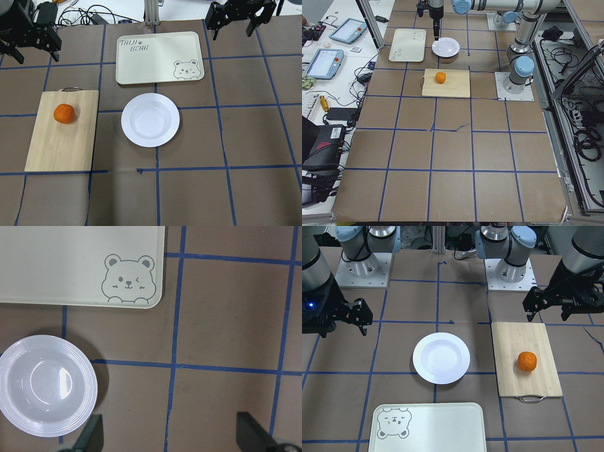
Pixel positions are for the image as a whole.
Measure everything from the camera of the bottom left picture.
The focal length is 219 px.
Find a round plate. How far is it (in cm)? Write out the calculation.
Location: (44, 390)
Edge pixels: (48, 335), (48, 437)
Size in pixels = 437 - 335 = 102 px
True size ~ 22.2 cm
Depth = focal length * true size / size in pixels = 219 * 22.2 / 102 = 47.7 cm
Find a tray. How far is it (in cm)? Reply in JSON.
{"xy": [70, 263], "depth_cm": 46.1}
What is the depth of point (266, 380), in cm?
49.1
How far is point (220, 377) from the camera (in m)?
0.49
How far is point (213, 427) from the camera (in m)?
0.50
